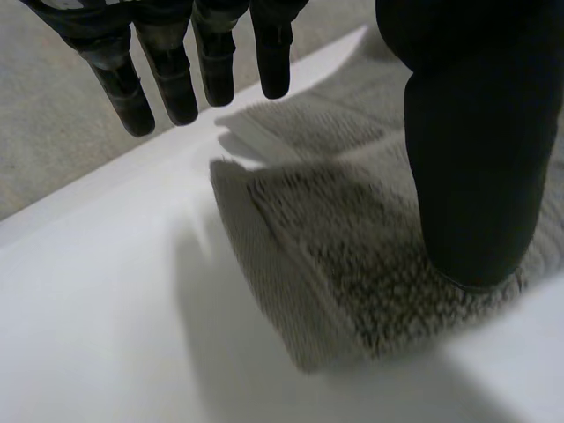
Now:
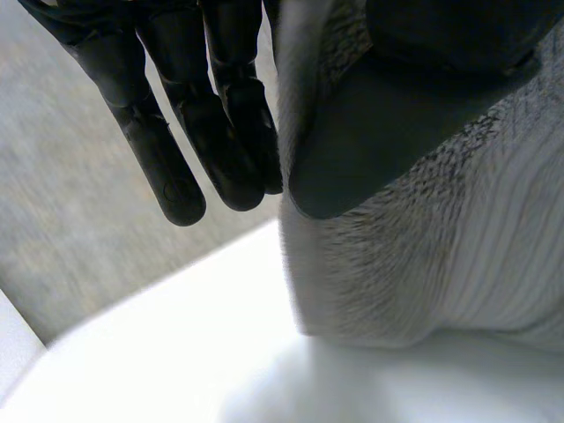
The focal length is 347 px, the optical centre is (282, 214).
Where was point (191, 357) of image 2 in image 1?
[120, 239]
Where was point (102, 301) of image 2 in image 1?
[26, 194]
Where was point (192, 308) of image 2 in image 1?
[126, 191]
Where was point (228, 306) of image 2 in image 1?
[167, 185]
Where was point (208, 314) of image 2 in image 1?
[143, 195]
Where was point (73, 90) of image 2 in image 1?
out of view
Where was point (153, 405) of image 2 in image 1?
[72, 292]
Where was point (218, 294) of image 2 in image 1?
[156, 175]
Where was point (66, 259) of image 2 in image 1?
out of view
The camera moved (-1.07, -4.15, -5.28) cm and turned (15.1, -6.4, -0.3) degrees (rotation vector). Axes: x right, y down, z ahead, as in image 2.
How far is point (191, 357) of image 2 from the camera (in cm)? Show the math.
In image 1: (120, 239)
Lens distortion: small
Corrected for the turn = (120, 239) rotated by (-15.1, 6.4, 0.3) degrees = (158, 331)
Parallax in x = 158 - 191 = -33 px
Pixels from centre = 158 - 282 = -124 px
Depth = (focal length · move right - pixels from centre · move ahead) / parallax = (347 · (-1.07) - (-124) · (-5.28)) / (-33) = (-371.29 - 654.72) / (-33) = -1026.01 / (-33) = 31.1 cm
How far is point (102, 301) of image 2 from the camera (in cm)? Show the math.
In image 1: (26, 194)
Lens distortion: small
Corrected for the turn = (26, 194) rotated by (-15.1, 6.4, 0.3) degrees = (77, 284)
Parallax in x = 77 - 102 = -25 px
Pixels from centre = 77 - 282 = -205 px
Depth = (focal length · move right - pixels from centre · move ahead) / parallax = (347 · (-1.07) - (-205) · (-5.28)) / (-25) = (-371.29 - 1082.4) / (-25) = -1453.69 / (-25) = 58.1 cm
